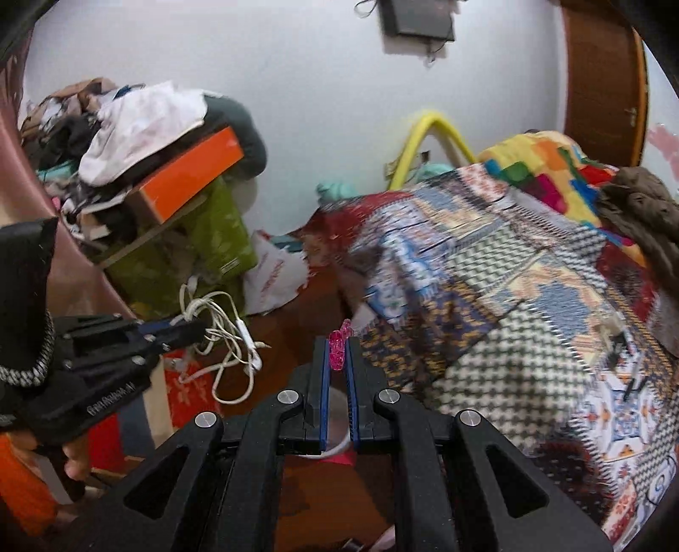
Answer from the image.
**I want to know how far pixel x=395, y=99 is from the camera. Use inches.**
40.0

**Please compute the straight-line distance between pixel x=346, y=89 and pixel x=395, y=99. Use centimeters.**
26.8

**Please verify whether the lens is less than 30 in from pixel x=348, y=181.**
No

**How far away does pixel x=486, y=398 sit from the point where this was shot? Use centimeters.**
30.4

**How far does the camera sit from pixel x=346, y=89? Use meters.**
0.918

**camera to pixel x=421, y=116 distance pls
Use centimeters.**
111.9

